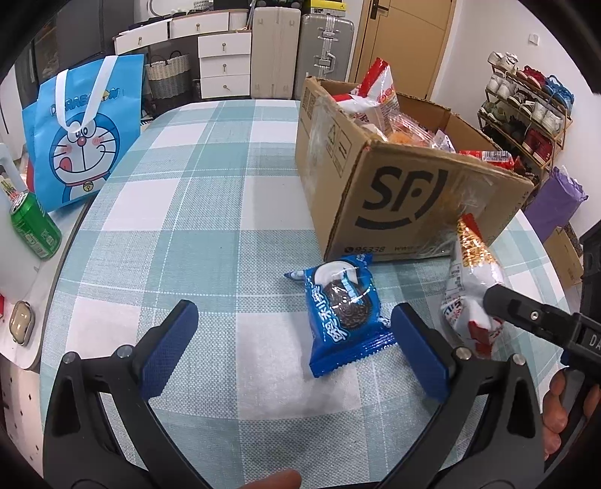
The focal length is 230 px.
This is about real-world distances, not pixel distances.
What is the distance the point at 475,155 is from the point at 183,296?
29.0cm

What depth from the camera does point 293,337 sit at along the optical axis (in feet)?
0.52

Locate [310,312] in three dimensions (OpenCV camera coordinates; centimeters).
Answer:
(1.1, 5.1, 15.0)

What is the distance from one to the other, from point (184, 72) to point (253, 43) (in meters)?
0.61

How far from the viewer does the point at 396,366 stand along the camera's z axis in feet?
0.48

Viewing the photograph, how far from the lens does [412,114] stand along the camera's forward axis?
9.43 inches

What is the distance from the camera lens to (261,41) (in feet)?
3.95

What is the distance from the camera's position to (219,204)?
0.23m

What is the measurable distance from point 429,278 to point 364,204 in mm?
124

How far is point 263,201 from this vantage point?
0.24 meters

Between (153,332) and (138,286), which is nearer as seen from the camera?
(153,332)

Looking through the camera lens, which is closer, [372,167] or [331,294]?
[372,167]

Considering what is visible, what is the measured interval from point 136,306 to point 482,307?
26.2 cm

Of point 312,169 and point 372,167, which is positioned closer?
point 372,167

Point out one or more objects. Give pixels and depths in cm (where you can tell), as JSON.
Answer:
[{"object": "green can", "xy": [33, 225]}, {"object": "blue Oreo packet", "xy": [343, 312], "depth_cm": 14.2}, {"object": "blue Doraemon bag", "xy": [82, 131]}, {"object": "open box", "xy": [394, 180], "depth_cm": 12.4}, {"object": "shoe rack", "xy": [526, 109]}]

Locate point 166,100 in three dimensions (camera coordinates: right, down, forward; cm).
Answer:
(-103.5, -110.4, 142.6)

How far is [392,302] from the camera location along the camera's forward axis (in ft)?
0.59

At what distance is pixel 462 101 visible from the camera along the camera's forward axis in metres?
1.80
